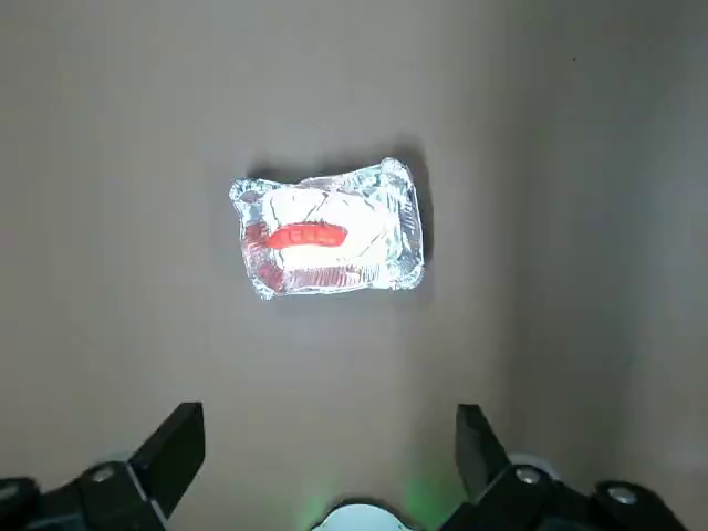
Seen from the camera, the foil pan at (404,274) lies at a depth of 0.529 meters.
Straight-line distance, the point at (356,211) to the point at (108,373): 0.475 meters.
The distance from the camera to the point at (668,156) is 0.497 meters.
